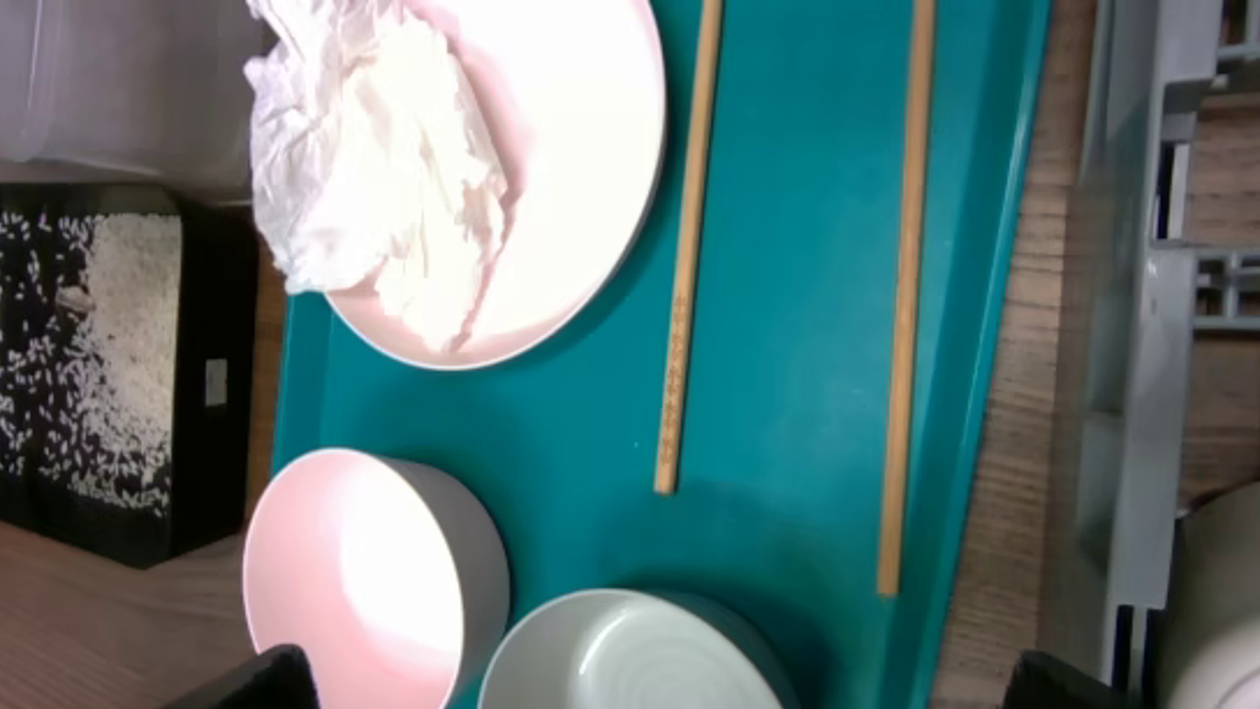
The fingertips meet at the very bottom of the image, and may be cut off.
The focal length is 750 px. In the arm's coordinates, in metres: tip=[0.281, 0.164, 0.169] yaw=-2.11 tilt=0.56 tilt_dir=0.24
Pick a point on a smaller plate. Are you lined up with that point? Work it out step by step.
Smaller plate: pixel (580, 163)
Going straight down, the gripper lands at: (864, 498)
Error right in the picture ≈ -0.110 m
Error up in the picture ≈ 0.124 m
Picture right, in the arm's axes = (cos(yaw), sin(yaw)) = (cos(-2.11), sin(-2.11)) = (-0.513, -0.858)
Picture up, in the arm's axes = (-sin(yaw), cos(yaw)) = (0.858, -0.513)
Move = error right × picture right + error up × picture up = -0.110 × (-0.513, -0.858) + 0.124 × (0.858, -0.513) = (0.163, 0.031) m
New position = tip + move = (0.281, 0.164) + (0.163, 0.031) = (0.444, 0.195) m
Length of the move = √(0.163² + 0.031²) = 0.166 m
Lined up (within 0.02 m)? 0.166 ≥ 0.02, so no
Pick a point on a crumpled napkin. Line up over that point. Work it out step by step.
Crumpled napkin: pixel (374, 140)
Going straight down, the gripper lands at: (864, 498)
Error right in the picture ≈ -0.202 m
Error up in the picture ≈ 0.140 m
Picture right, in the arm's axes = (cos(yaw), sin(yaw)) = (cos(-2.11), sin(-2.11)) = (-0.513, -0.858)
Picture up, in the arm's axes = (-sin(yaw), cos(yaw)) = (0.858, -0.513)
Move = error right × picture right + error up × picture up = -0.202 × (-0.513, -0.858) + 0.140 × (0.858, -0.513) = (0.224, 0.101) m
New position = tip + move = (0.281, 0.164) + (0.224, 0.101) = (0.505, 0.265) m
Length of the move = √(0.224² + 0.101²) = 0.246 m
Already lined up (within 0.02 m)? 0.246 ≥ 0.02, so no
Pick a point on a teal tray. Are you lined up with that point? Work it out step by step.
Teal tray: pixel (802, 302)
Going straight down, the gripper lands at: (864, 498)
Error right in the picture ≈ -0.023 m
Error up in the picture ≈ 0.067 m
Picture right, in the arm's axes = (cos(yaw), sin(yaw)) = (cos(-2.11), sin(-2.11)) = (-0.513, -0.858)
Picture up, in the arm's axes = (-sin(yaw), cos(yaw)) = (0.858, -0.513)
Move = error right × picture right + error up × picture up = -0.023 × (-0.513, -0.858) + 0.067 × (0.858, -0.513) = (0.069, -0.015) m
New position = tip + move = (0.281, 0.164) + (0.069, -0.015) = (0.350, 0.149) m
Length of the move = √(0.069² + (-0.015)²) = 0.071 m
Lined up (within 0.02 m)? 0.071 ≥ 0.02, so no
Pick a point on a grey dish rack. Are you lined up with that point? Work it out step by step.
Grey dish rack: pixel (1175, 302)
Going straight down, the gripper lands at: (864, 498)
Error right in the picture ≈ 0.068 m
Error up in the picture ≈ 0.054 m
Picture right, in the arm's axes = (cos(yaw), sin(yaw)) = (cos(-2.11), sin(-2.11)) = (-0.513, -0.858)
Picture up, in the arm's axes = (-sin(yaw), cos(yaw)) = (0.858, -0.513)
Move = error right × picture right + error up × picture up = 0.068 × (-0.513, -0.858) + 0.054 × (0.858, -0.513) = (0.011, -0.086) m
New position = tip + move = (0.281, 0.164) + (0.011, -0.086) = (0.292, 0.078) m
Length of the move = √(0.011² + (-0.086)²) = 0.087 m
Lined up (within 0.02 m)? 0.087 ≥ 0.02, so no
